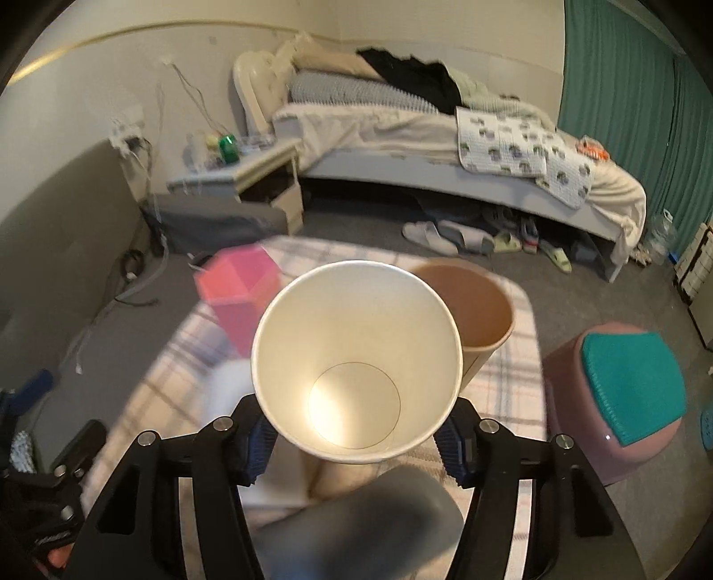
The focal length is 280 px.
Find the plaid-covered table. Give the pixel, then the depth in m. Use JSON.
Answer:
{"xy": [513, 379], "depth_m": 0.226}

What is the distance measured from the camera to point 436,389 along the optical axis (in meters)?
0.09

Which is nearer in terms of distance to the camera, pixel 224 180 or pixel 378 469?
pixel 378 469

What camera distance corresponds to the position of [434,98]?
101.2cm

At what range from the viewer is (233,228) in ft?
2.05

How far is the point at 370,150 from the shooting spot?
3.618 feet

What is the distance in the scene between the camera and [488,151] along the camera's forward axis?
3.068 ft

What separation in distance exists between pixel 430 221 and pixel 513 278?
0.52 m

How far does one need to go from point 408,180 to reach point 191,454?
4.115ft

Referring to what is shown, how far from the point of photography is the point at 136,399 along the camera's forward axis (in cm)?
20.5

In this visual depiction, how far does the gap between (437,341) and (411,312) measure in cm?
1.6

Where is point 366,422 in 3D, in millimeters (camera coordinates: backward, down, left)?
(-122, 59, -5)

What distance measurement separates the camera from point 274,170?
3.578 ft

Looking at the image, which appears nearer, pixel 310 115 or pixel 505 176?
pixel 505 176

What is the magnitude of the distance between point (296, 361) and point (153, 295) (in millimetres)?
717

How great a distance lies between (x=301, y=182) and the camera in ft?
4.88

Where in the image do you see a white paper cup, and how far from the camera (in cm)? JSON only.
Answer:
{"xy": [357, 357], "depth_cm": 13.4}

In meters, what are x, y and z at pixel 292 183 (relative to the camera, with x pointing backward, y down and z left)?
(-1.200, -0.553, 0.301)

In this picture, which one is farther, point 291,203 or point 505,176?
point 291,203
